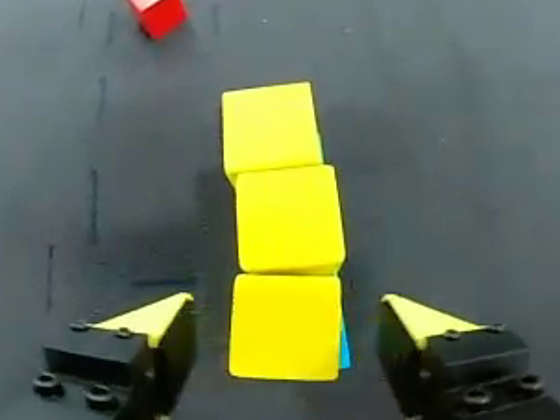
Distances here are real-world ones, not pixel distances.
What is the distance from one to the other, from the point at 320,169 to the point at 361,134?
10.9 cm

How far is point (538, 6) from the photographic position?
0.781ft

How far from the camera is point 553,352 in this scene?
17.2cm

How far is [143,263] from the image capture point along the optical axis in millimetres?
206

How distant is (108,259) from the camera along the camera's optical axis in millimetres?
208

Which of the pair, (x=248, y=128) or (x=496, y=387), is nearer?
(x=496, y=387)

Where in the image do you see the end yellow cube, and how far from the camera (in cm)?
(287,324), 10.6 cm

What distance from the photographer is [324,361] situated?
103 millimetres

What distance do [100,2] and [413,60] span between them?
0.255 m

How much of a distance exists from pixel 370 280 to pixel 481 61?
0.165 metres

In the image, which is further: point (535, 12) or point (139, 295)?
point (535, 12)

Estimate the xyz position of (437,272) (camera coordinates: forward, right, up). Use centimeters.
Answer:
(19.3, 8.2, -3.5)

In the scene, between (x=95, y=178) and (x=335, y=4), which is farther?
(x=335, y=4)

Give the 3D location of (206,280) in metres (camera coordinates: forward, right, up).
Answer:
(0.202, -0.039, -0.038)

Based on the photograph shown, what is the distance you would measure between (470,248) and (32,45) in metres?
0.361

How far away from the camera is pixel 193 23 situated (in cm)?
25.2

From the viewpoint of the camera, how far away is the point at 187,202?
8.44 inches

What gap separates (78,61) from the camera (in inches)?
9.90
